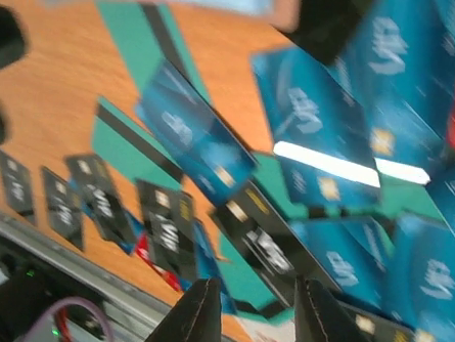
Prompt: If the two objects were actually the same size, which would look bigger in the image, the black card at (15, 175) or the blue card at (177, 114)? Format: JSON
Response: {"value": "the blue card"}

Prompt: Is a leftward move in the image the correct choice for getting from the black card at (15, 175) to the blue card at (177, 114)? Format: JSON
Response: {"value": "no"}

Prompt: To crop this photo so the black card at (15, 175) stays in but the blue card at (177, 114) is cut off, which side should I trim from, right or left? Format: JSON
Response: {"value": "right"}

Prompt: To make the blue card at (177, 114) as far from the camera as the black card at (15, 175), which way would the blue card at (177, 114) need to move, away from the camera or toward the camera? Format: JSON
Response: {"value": "away from the camera"}

